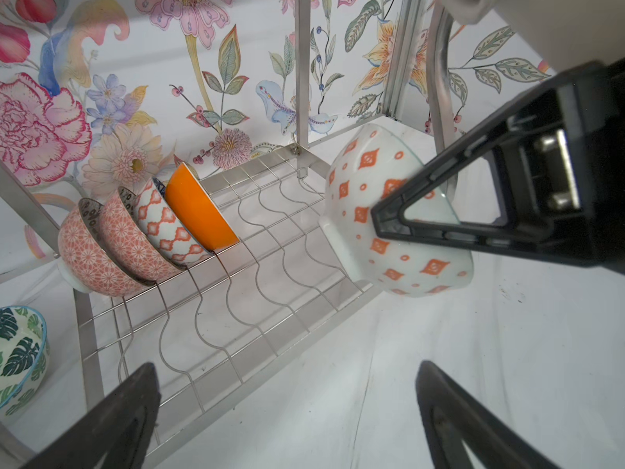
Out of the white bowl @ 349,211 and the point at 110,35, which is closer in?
white bowl @ 349,211
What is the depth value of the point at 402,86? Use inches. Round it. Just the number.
28
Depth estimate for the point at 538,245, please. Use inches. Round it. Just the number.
4
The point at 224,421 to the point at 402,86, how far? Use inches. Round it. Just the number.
30
